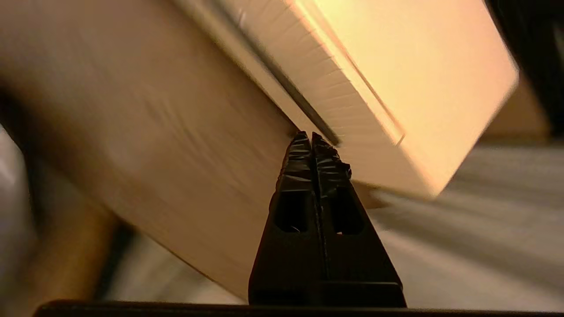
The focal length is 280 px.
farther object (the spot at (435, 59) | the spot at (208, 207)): spot at (208, 207)
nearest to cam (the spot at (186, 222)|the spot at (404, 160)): spot at (404, 160)
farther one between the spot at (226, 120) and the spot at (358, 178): spot at (226, 120)
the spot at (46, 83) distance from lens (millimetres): 604
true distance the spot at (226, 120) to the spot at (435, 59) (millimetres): 512
